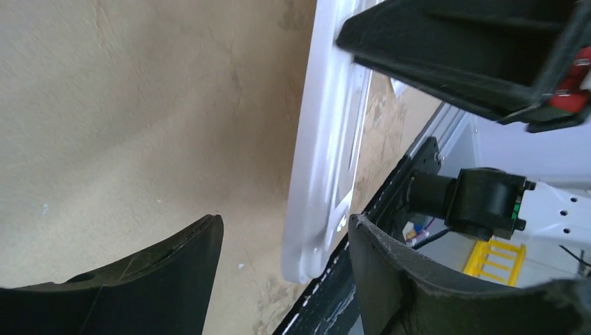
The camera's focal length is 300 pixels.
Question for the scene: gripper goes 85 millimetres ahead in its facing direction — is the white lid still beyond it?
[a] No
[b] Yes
[a] No
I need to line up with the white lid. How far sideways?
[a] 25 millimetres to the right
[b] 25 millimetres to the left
[a] 25 millimetres to the right
